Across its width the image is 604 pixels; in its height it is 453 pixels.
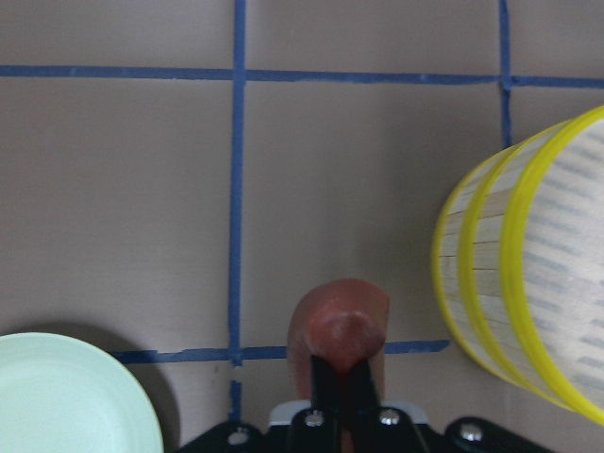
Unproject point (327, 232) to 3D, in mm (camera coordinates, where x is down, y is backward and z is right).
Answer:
(6, -387, 16)

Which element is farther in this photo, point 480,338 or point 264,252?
point 264,252

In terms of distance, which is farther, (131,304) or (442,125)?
(442,125)

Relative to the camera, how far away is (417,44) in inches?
15.66

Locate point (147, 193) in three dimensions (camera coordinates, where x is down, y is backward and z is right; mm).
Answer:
(-27, -375, -138)

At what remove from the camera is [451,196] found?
389mm

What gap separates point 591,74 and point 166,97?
38.9 centimetres

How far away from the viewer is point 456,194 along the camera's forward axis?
15.01 inches

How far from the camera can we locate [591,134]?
300 mm

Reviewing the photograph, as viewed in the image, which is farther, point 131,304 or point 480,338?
point 131,304

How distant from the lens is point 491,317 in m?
0.297

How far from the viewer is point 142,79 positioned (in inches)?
14.87

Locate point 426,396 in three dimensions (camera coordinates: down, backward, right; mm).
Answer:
(151, -389, 102)

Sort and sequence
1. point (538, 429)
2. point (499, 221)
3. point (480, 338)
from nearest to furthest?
1. point (499, 221)
2. point (480, 338)
3. point (538, 429)

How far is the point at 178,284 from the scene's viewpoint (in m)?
0.374

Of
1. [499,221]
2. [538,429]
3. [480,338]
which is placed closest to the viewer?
[499,221]

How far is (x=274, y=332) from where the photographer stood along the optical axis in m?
0.380

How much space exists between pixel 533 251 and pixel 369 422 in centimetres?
22.8

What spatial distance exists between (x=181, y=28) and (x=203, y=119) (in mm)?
80

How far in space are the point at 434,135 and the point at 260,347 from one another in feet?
0.796

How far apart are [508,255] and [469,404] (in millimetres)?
184

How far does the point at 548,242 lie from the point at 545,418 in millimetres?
194

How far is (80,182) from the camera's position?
371 millimetres
